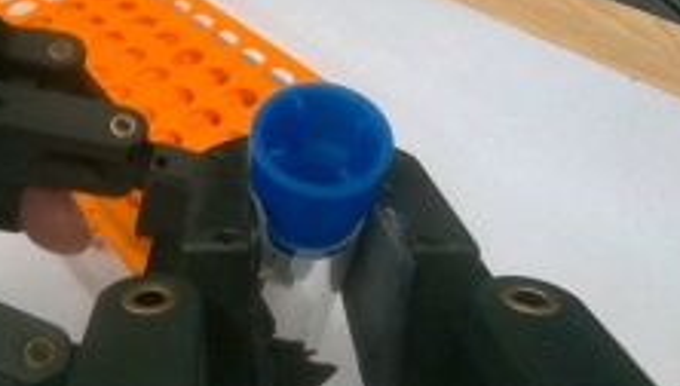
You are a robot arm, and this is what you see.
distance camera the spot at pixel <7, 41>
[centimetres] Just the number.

11.9

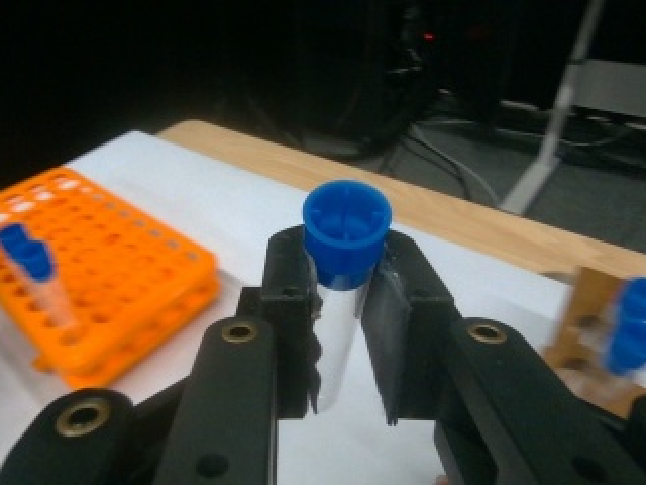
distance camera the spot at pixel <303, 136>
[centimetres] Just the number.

165.5

